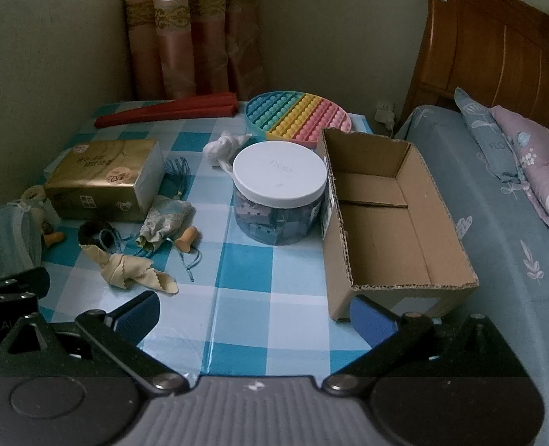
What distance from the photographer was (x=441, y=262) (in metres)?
0.29

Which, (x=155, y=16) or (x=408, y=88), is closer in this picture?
(x=155, y=16)

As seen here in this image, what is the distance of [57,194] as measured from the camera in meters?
0.29

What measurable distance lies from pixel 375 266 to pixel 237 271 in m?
0.15

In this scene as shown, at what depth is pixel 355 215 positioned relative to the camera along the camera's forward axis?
36.7cm

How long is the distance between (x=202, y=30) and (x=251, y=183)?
535mm

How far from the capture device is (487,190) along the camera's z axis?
65.5cm

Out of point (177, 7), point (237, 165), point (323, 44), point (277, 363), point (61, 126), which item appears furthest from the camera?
point (323, 44)

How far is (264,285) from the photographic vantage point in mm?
294

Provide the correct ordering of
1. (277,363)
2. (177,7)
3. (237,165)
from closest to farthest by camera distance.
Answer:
(277,363) < (237,165) < (177,7)

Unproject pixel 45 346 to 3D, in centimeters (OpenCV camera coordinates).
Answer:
(-5.9, 3.2, 5.5)

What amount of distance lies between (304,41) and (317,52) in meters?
0.07

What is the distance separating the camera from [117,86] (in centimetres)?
60.2

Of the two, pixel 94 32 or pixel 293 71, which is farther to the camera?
pixel 293 71

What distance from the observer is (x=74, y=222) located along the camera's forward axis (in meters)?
0.32

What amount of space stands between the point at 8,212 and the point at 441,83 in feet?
4.23

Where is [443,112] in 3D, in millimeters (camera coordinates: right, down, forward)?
(658, -425, 954)

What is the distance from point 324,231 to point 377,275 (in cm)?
7.7

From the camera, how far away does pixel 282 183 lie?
0.29 metres

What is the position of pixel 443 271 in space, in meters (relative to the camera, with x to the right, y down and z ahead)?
(0.184, 0.052, 0.281)

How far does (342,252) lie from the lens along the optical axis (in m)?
0.25

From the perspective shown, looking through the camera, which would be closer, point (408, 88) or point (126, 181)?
point (126, 181)

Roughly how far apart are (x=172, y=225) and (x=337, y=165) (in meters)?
0.24
